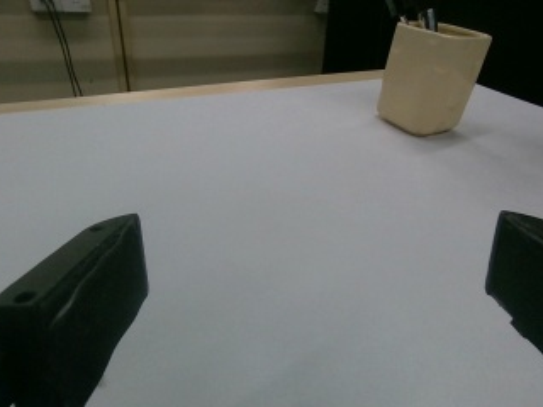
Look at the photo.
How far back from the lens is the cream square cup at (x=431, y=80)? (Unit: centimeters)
38.3 centimeters
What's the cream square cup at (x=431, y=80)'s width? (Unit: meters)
0.096 meters
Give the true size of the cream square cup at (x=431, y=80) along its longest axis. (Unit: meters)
0.140 meters
